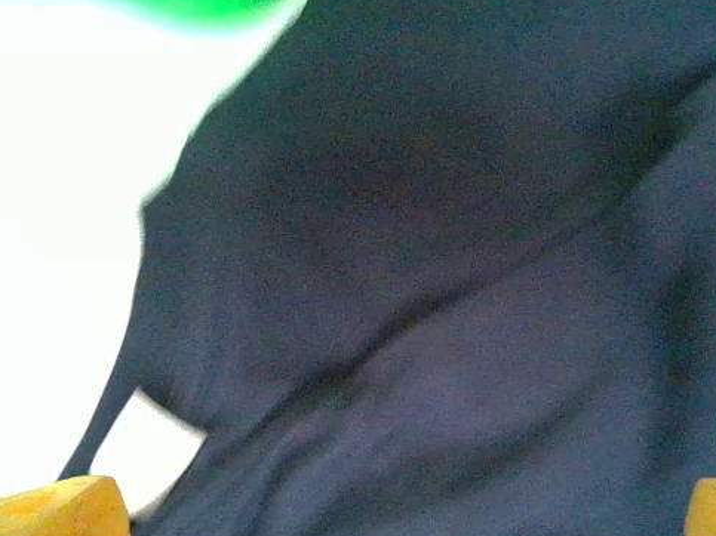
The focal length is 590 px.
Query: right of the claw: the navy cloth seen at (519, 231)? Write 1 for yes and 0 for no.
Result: 1
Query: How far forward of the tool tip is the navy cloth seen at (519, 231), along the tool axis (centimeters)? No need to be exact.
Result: 10 centimeters
